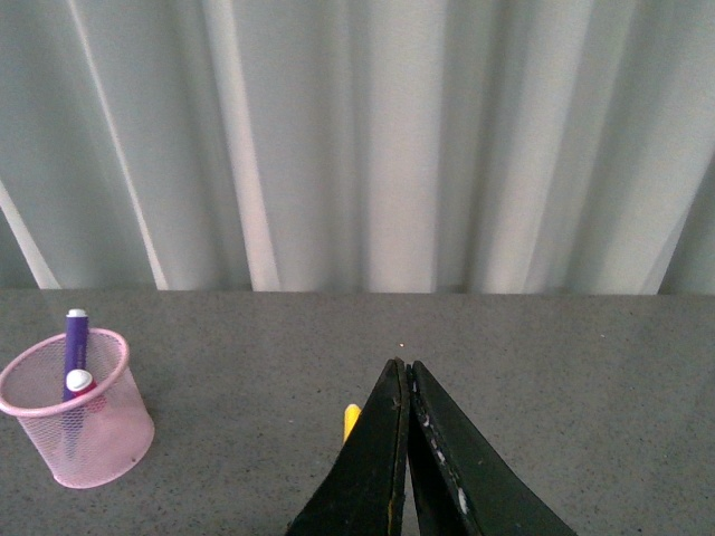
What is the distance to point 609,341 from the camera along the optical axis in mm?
510

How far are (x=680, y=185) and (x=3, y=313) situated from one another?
85.4 cm

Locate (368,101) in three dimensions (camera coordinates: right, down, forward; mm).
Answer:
(12, -193, 496)

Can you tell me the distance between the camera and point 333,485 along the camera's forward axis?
0.063 m

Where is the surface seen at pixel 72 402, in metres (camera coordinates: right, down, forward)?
(-0.199, 0.090, 0.307)

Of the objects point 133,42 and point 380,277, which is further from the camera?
point 380,277

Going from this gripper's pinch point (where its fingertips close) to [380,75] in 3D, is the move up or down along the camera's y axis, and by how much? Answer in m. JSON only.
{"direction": "up", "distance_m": 0.234}

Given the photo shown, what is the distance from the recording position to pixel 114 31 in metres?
0.435

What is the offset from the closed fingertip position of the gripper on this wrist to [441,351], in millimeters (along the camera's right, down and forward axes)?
(86, 65, 399)

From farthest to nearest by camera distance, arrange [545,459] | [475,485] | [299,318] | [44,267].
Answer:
[44,267], [299,318], [545,459], [475,485]

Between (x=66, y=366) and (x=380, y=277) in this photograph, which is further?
(x=380, y=277)

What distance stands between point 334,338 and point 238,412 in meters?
0.142

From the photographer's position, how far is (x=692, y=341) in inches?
19.91

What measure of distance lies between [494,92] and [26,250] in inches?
24.87

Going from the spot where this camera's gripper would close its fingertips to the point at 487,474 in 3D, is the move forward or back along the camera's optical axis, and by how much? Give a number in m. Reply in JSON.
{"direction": "back", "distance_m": 0.035}

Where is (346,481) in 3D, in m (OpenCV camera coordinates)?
(-0.002, 0.030, 0.064)

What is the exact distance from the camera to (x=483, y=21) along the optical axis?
469 millimetres

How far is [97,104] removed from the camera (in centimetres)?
46.4

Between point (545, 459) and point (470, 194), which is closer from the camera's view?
point (545, 459)

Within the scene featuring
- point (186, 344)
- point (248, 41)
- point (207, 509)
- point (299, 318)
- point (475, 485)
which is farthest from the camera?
point (299, 318)

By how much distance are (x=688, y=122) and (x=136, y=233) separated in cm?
67.2

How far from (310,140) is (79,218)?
336 millimetres

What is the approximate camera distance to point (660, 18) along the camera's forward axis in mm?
458

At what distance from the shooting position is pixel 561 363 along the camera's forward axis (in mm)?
479

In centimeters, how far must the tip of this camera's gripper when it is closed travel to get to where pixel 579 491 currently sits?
33.8

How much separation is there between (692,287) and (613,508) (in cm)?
41.3

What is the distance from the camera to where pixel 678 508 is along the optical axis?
339mm
